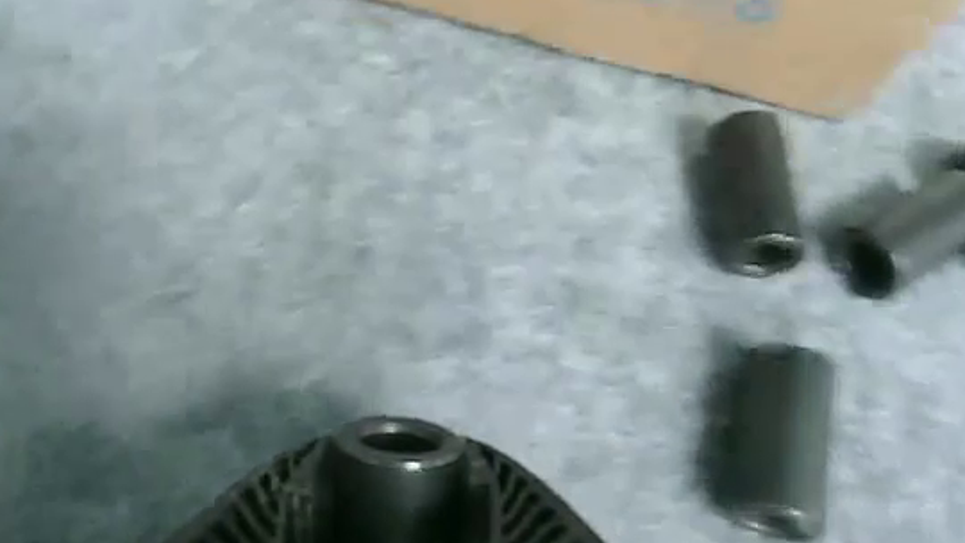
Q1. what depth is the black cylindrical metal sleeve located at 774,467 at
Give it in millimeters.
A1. 148 millimeters.

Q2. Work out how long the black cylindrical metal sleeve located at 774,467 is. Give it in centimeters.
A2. 3.6 centimeters.

